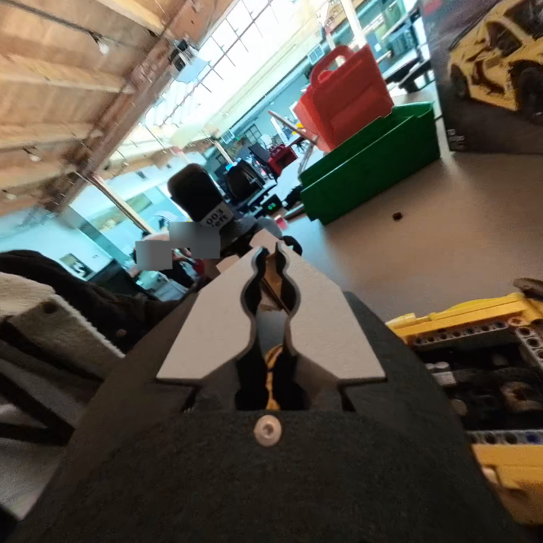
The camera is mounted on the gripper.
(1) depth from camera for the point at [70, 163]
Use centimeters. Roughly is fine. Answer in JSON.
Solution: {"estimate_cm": 494}
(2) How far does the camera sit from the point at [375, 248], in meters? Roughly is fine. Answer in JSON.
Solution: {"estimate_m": 0.37}
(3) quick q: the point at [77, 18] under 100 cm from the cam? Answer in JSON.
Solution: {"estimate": false}
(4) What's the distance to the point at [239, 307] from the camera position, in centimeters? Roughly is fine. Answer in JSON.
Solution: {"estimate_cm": 9}
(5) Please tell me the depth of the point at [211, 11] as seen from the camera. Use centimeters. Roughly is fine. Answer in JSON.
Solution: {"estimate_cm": 390}
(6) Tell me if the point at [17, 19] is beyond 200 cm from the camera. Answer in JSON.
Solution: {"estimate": true}
